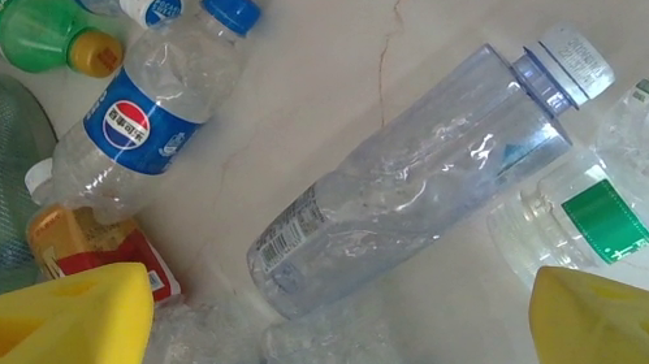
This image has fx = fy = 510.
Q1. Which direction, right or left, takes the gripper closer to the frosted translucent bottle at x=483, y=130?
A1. Right.

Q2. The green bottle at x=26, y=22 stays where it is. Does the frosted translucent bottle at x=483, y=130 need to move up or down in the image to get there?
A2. Up.

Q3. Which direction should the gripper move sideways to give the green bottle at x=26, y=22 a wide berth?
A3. Right.

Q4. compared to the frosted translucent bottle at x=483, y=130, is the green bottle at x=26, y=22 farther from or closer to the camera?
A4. Farther.

